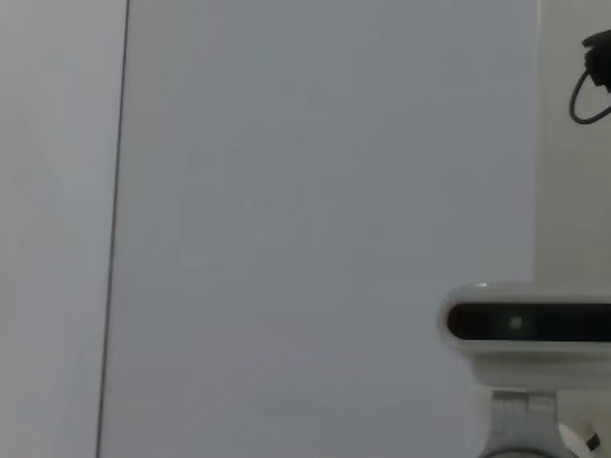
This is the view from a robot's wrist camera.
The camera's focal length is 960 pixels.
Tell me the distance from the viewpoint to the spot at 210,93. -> 85.8 centimetres
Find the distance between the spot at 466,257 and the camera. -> 81.6 centimetres
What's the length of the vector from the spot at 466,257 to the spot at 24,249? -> 36.2 centimetres
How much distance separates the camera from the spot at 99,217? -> 84.1 centimetres
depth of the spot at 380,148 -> 83.2 centimetres
